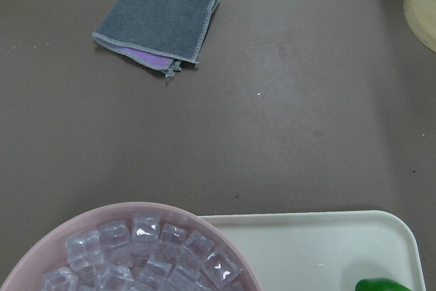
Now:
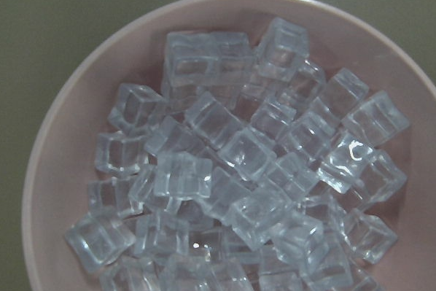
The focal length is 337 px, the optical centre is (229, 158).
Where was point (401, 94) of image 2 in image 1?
[228, 250]
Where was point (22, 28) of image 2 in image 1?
out of view
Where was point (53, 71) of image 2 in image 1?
[16, 247]
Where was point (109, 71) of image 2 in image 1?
[29, 272]
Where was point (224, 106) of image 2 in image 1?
[121, 271]
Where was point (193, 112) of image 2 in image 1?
[98, 280]
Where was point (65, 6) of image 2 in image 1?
[23, 194]
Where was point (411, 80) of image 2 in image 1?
[227, 243]
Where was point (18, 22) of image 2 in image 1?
out of view
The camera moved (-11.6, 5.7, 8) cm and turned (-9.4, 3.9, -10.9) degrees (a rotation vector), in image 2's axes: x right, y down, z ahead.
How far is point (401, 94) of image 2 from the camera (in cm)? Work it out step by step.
Match in image 1: (228, 250)
Lens distortion: small
With the camera's turn undone = (228, 250) rotated by (9.4, -3.9, 10.9) degrees = (194, 189)
Parallax in x = 194 − 401 = -207 px
Pixels from centre = 194 − 229 = -35 px
Depth = (focal length × move right − pixels from centre × move ahead) / parallax = (337 × (-11.6) − (-35) × 8) / (-207) = (-3909.2 − (-280)) / (-207) = -3629.2 / (-207) = 17.5 cm
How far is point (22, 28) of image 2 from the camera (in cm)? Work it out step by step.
Match in image 1: out of view, so can't triangulate
Estimated depth ≈ 26.0 cm
